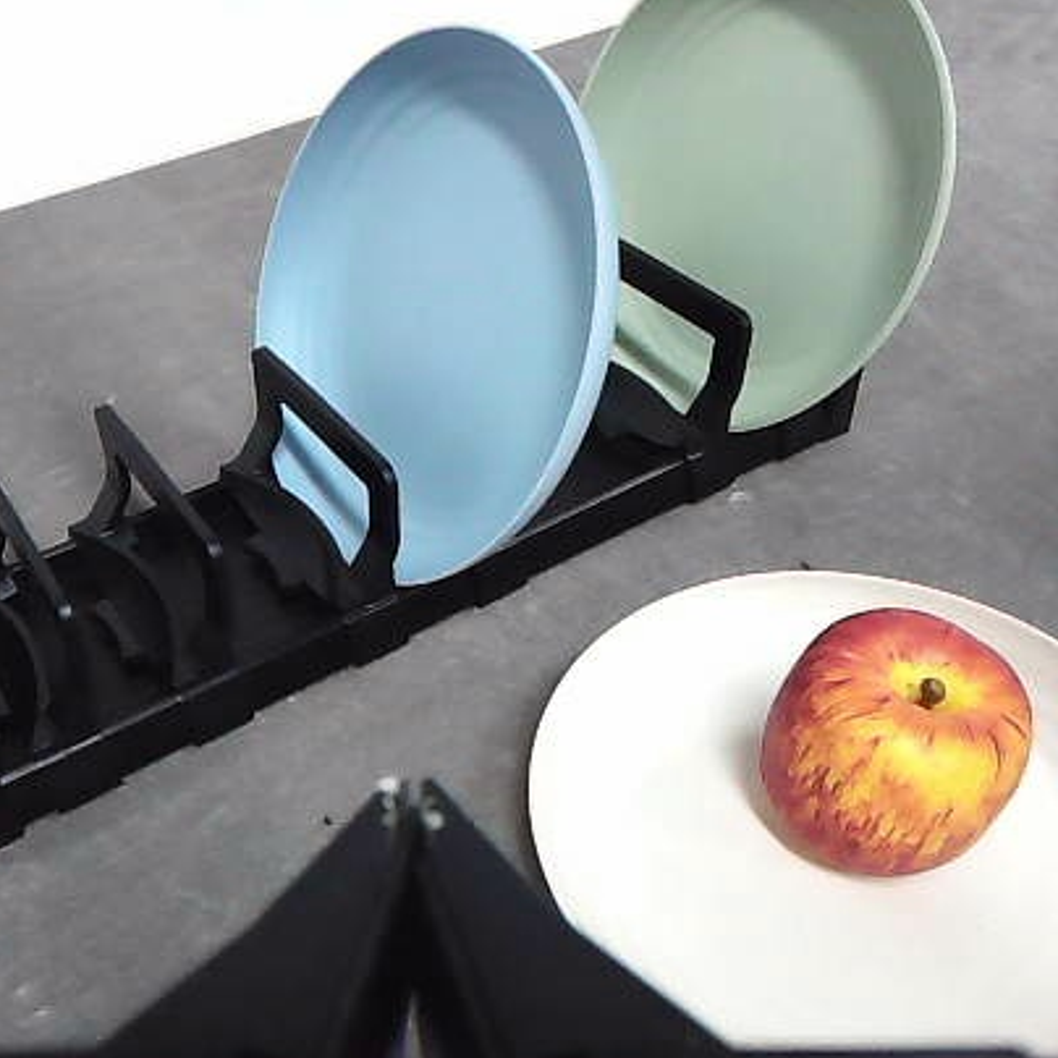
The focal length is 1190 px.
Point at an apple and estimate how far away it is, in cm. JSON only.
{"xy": [899, 721], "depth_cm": 33.7}
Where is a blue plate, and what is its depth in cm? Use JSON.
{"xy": [438, 263], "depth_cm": 45.6}
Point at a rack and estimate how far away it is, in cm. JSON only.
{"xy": [66, 663], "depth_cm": 40.1}
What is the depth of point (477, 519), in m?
0.424
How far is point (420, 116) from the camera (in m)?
0.457
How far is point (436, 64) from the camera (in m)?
0.439
